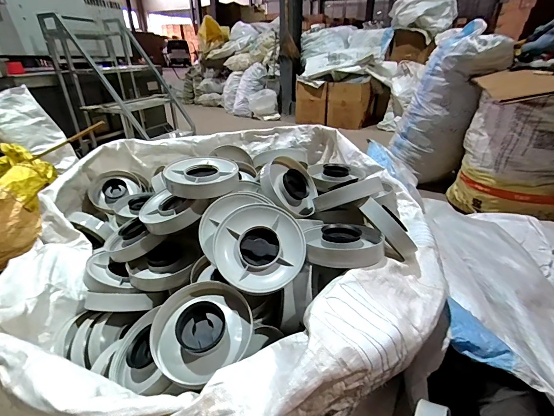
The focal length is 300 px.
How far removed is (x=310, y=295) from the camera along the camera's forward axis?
528 millimetres

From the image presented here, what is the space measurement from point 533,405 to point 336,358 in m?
0.615

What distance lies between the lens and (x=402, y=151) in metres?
2.529

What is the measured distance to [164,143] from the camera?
51.27 inches

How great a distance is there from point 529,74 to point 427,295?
6.042 ft

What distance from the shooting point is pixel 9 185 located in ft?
4.576

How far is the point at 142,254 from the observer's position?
0.668 metres

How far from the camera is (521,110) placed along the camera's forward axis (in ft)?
5.085

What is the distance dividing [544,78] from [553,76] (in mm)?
50

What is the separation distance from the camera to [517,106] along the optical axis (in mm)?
1572

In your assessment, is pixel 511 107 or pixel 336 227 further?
pixel 511 107

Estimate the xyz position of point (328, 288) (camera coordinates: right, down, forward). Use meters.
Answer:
(0.081, 0.127, 0.484)

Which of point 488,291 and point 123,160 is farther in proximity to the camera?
point 123,160

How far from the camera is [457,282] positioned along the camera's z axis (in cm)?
75.6

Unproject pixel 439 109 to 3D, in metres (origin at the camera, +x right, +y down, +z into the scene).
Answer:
(1.171, -0.712, 2.196)

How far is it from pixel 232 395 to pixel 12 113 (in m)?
2.745

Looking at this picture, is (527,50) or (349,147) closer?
(349,147)

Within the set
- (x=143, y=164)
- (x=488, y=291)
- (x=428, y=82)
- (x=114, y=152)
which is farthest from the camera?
(x=428, y=82)

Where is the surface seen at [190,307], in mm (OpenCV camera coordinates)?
(-137, 158, 483)

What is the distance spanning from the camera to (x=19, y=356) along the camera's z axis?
42.6 centimetres

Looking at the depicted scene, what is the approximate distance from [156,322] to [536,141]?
6.230 ft

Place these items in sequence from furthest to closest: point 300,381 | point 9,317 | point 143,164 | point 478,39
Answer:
point 478,39
point 143,164
point 9,317
point 300,381

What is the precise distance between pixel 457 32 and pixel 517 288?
1984mm
